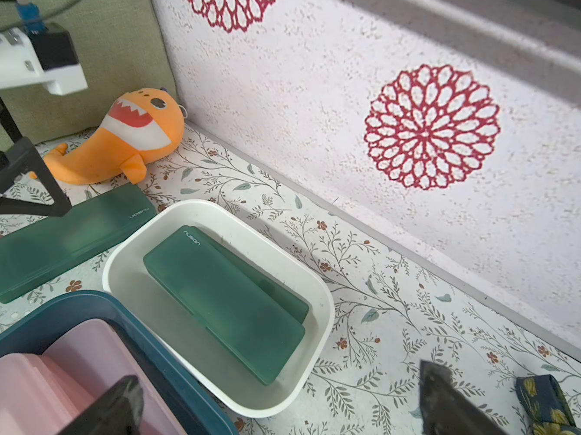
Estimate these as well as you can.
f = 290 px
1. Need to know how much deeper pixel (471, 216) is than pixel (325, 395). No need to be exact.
The offset in depth of pixel (471, 216) relative to pixel (325, 395) is 5 inches.
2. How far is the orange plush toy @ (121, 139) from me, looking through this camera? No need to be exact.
The estimated depth of the orange plush toy @ (121, 139) from the camera is 17 inches.
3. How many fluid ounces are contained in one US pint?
16 US fluid ounces
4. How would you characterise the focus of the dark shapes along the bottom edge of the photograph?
Blurred and out of focus
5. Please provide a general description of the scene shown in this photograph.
The photograph shows a surface covered with a leafy floral pattern, beside a pale textured wall decorated with flower-like motifs. Several containers and flat cases rest on the surface, and a plush toy sits near the upper left. Parts of dark mechanical equipment are visible at the edges of the view.
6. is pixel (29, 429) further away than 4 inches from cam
yes
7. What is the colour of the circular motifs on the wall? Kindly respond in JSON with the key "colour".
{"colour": "red"}
